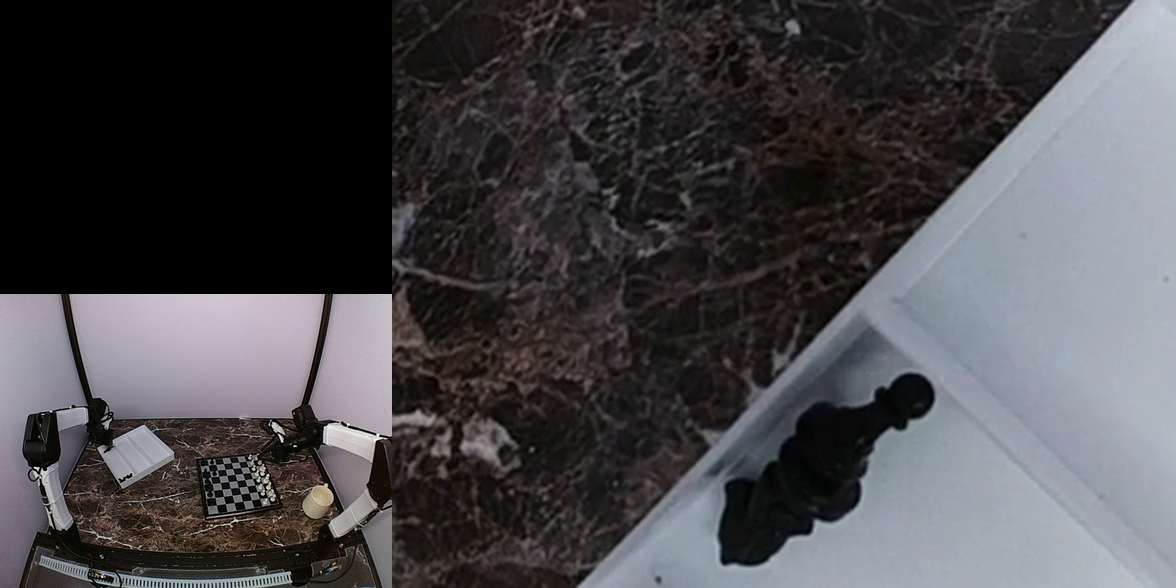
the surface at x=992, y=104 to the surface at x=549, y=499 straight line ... 12.6 centimeters
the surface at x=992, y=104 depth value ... 14.2 centimeters
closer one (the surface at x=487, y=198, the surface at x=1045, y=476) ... The surface at x=1045, y=476
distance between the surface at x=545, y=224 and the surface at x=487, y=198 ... 1.7 centimeters
